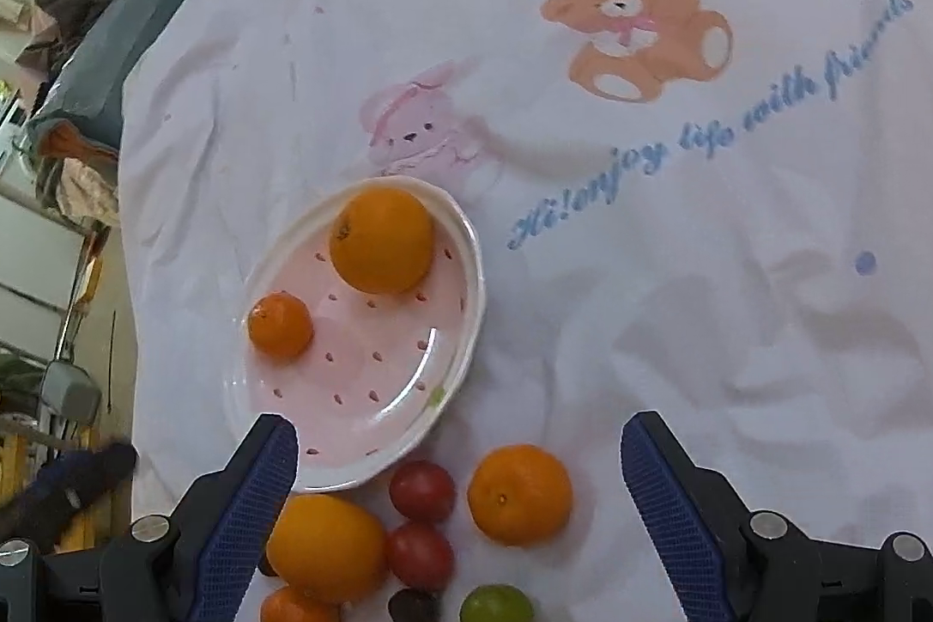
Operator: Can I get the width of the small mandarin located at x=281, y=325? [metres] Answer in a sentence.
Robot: For the small mandarin located at x=281, y=325, the width is 0.045 m.
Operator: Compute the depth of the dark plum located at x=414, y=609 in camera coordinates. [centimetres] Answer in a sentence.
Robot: The dark plum located at x=414, y=609 has a depth from the camera of 21.4 cm.
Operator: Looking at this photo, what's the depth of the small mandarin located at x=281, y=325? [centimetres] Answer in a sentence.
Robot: The range from the camera to the small mandarin located at x=281, y=325 is 32.0 cm.
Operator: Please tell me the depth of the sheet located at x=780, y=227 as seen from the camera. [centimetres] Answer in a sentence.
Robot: The camera is separated from the sheet located at x=780, y=227 by 20.3 cm.
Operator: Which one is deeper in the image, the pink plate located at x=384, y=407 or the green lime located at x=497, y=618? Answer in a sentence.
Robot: Measured from the camera, the farther of the green lime located at x=497, y=618 and the pink plate located at x=384, y=407 is the pink plate.
